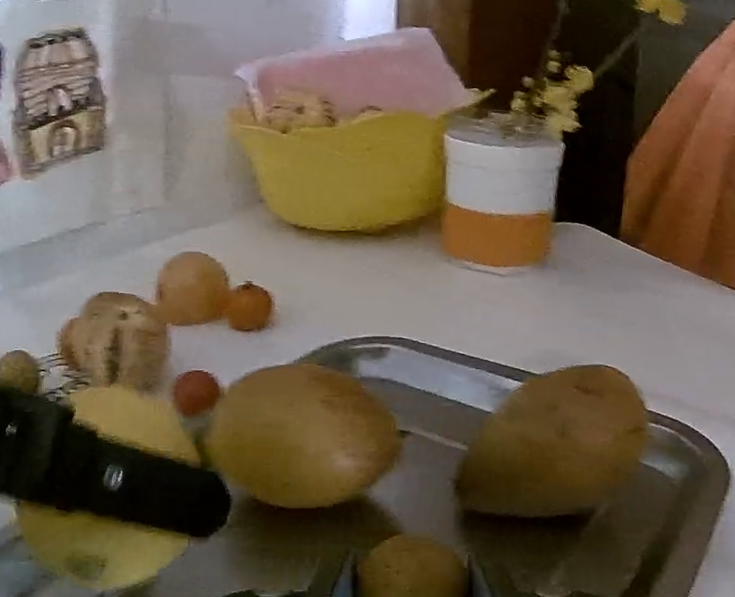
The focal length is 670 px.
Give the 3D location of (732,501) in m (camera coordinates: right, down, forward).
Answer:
(0.146, 0.077, 0.234)

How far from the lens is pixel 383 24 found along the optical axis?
0.634 m

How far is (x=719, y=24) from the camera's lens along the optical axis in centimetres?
61.1

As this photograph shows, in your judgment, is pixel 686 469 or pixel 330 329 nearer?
pixel 686 469

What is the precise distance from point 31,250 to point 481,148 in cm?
32.4

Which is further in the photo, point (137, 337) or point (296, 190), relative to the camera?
point (296, 190)

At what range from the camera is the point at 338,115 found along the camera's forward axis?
19.56 inches

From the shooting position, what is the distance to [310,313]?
41.0 cm

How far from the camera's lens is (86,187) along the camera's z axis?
1.567ft

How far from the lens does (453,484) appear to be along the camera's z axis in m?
0.253

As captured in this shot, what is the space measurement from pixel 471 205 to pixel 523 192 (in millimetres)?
36

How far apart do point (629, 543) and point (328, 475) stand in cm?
10.9

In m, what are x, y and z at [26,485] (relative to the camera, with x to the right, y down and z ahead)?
(-0.059, 0.030, 0.104)

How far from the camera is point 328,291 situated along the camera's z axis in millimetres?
438

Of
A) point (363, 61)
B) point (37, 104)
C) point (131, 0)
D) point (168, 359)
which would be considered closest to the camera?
point (168, 359)

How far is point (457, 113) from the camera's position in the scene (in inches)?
19.13

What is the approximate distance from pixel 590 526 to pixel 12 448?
0.644ft

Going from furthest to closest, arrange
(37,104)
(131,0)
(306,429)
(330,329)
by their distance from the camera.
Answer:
1. (131,0)
2. (37,104)
3. (330,329)
4. (306,429)

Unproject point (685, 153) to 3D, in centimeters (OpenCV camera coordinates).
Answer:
(34.6, -17.1, 68.6)

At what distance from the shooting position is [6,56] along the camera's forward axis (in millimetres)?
394

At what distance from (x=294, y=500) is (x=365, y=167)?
307mm

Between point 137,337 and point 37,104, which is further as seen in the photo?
point 37,104

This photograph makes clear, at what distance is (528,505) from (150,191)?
418 millimetres
